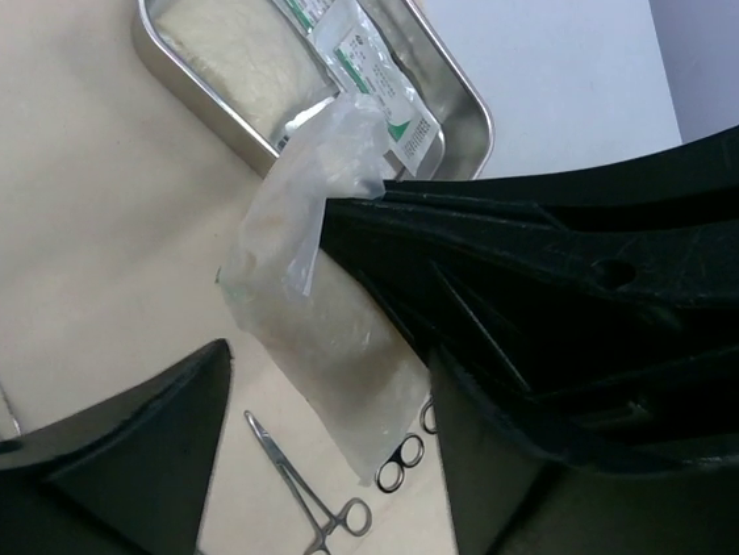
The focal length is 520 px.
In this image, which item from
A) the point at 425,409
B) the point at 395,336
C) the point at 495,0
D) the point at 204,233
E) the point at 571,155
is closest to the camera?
the point at 395,336

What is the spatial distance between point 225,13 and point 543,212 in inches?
9.66

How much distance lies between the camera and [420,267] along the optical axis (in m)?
0.135

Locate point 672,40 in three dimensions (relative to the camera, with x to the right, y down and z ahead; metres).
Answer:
(0.408, -0.319, 0.716)

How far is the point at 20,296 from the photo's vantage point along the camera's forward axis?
24.8 cm

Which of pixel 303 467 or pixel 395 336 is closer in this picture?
pixel 395 336

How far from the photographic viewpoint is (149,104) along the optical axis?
287 millimetres

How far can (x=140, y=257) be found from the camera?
0.932 feet

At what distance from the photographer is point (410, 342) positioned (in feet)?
0.496

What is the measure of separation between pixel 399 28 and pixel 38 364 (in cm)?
31.8

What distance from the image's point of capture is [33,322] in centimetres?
25.2

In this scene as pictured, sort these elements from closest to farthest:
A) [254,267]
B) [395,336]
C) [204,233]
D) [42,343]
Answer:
1. [254,267]
2. [395,336]
3. [42,343]
4. [204,233]

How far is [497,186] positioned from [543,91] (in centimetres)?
43.6

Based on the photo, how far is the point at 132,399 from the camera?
9.6cm

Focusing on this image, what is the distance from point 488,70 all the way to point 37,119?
0.362m

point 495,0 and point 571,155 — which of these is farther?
point 571,155

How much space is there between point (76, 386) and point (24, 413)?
2.7 centimetres

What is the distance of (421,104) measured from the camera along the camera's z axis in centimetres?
41.2

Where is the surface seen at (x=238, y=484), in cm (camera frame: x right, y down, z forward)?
(-8.3, 13.1, 32.0)

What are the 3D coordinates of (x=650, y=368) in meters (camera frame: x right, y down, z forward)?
(0.062, 0.020, 0.116)

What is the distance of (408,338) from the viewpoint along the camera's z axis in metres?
0.150

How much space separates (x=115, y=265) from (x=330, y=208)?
191 mm

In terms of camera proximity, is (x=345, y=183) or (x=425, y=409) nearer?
(x=345, y=183)
